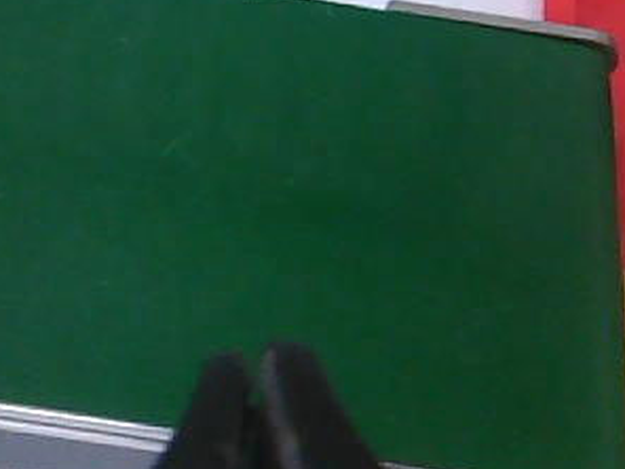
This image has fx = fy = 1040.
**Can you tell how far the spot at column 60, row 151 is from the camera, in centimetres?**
30.1

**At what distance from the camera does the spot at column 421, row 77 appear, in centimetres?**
33.2

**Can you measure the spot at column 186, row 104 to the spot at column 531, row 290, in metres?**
0.116

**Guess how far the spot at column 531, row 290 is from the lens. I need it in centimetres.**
30.6

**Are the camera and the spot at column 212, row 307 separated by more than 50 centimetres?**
No

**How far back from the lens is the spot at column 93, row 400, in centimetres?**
27.3

